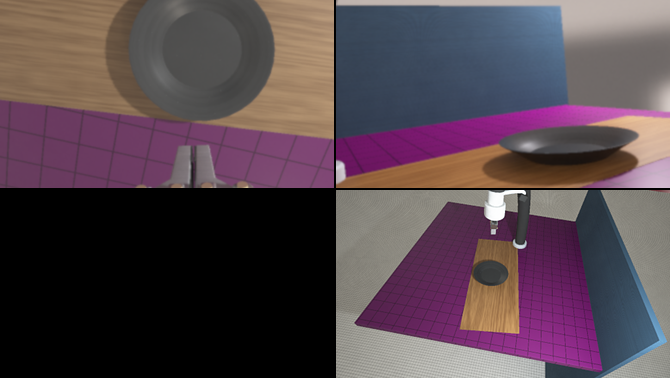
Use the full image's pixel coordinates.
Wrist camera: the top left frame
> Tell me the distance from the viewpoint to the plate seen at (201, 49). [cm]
42.8 centimeters.
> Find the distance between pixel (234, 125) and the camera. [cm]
46.6 centimeters.
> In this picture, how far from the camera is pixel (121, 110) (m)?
0.479 meters.
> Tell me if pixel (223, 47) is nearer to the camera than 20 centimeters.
No.
